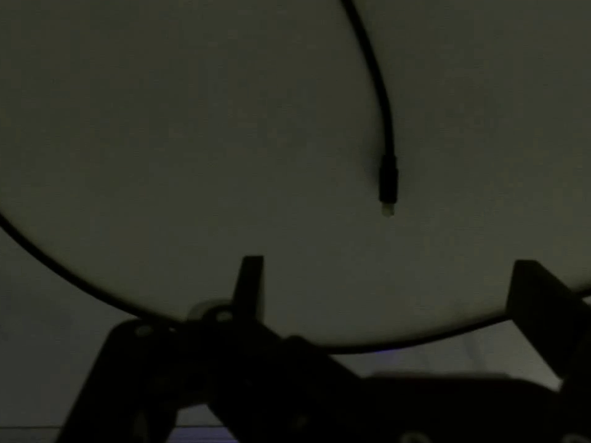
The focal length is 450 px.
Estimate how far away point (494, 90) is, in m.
0.18
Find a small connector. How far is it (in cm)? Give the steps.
Pixel: (387, 174)
Edge pixels: (388, 154), (388, 216)
Apparent size = 216 - 154 = 62 px
True size: about 2.8 cm
Distance = focal length * true size / apparent size = 450 * 2.8 / 62 = 20.3 cm
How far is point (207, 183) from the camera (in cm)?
20.4
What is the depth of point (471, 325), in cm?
23.6
